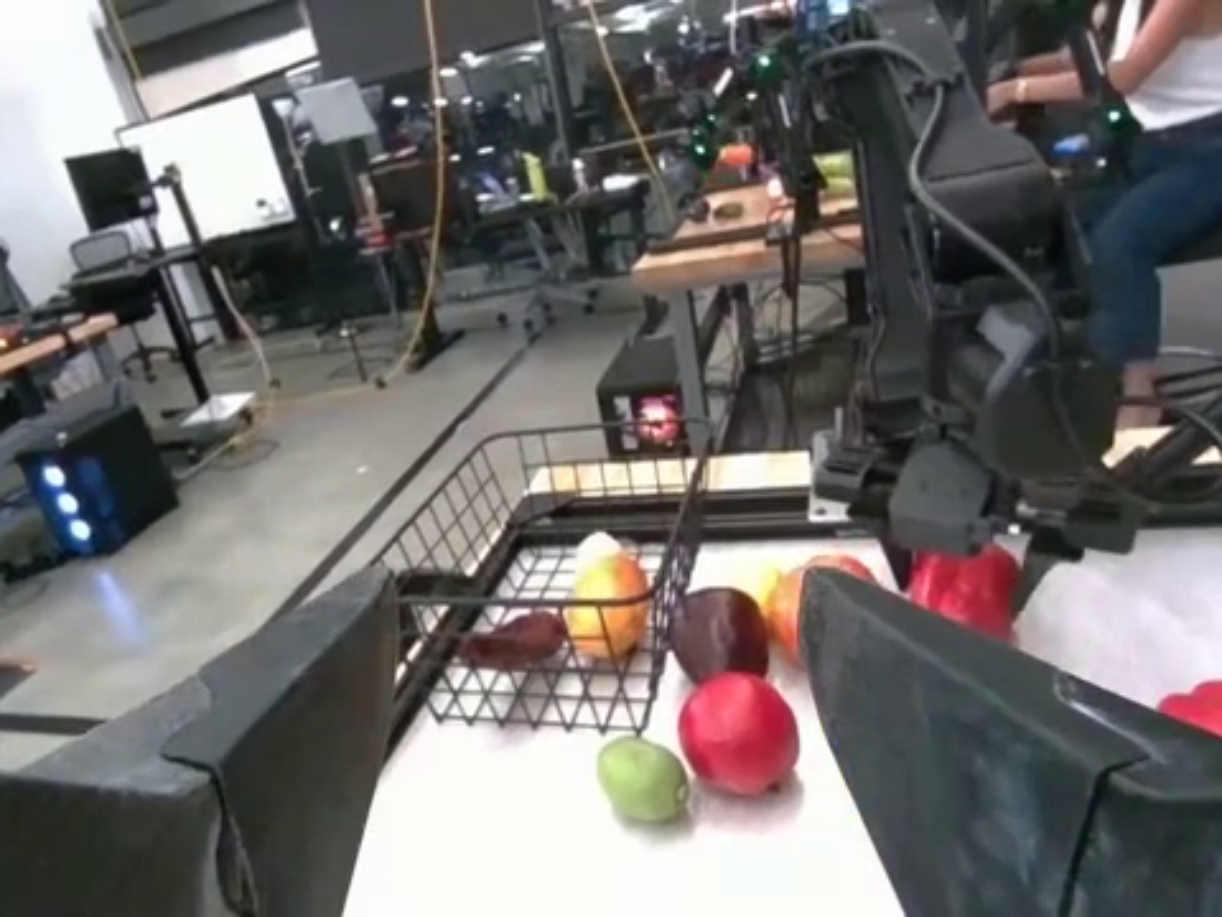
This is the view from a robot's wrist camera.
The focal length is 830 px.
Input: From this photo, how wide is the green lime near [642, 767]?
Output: 5.2 centimetres.
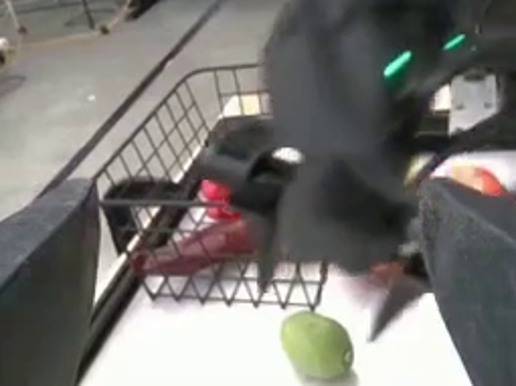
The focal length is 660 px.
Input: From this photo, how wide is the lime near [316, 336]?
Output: 4.8 centimetres.
